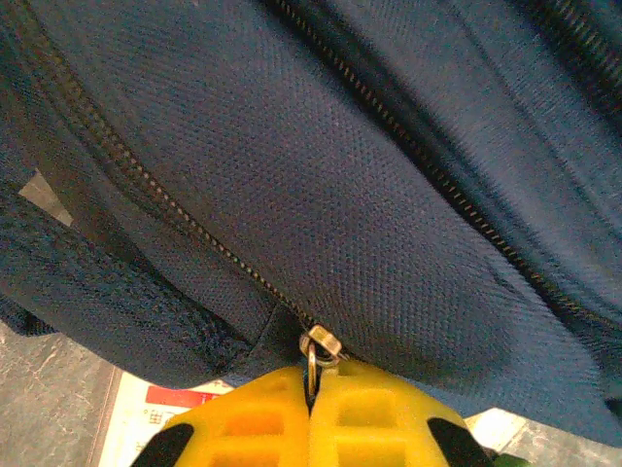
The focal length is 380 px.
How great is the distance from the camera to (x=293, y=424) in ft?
0.21

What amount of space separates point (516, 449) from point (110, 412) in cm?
17.1

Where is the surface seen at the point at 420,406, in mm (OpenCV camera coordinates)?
(20, 30, 67)

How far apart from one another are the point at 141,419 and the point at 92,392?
24 millimetres

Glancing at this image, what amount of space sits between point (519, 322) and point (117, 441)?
139 millimetres

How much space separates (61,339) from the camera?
5.87 inches

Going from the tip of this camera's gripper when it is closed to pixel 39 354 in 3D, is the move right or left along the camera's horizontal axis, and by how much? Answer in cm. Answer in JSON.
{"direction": "left", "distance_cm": 10.4}

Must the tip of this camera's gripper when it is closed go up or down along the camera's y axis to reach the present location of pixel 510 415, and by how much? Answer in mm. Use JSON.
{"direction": "down", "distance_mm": 47}

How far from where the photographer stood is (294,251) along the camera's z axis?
7.1 cm

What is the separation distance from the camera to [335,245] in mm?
70

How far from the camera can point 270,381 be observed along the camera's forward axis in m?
0.08

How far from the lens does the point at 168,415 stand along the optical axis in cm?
14.1

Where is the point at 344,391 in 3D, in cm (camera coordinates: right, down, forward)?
(0.7, 3.0, 7.3)

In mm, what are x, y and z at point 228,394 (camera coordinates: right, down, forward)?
(-15, 31, 74)

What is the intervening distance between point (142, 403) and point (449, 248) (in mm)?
127

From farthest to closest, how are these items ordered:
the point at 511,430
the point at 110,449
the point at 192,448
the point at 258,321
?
the point at 511,430 > the point at 110,449 > the point at 258,321 > the point at 192,448

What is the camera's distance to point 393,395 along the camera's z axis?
7.1 cm

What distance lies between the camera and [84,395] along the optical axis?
5.69 inches

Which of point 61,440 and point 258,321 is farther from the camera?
point 61,440

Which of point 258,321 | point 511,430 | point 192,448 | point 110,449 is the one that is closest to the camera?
point 192,448

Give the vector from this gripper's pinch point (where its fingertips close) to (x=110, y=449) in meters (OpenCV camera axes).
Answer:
(-0.072, 0.042, 0.043)

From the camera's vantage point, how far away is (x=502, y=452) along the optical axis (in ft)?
0.54

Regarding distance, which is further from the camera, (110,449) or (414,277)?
(110,449)

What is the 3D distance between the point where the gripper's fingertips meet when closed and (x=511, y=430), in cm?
12.9

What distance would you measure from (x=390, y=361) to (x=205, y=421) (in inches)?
1.46

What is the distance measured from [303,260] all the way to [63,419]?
0.13m

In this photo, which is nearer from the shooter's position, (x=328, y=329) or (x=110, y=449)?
(x=328, y=329)
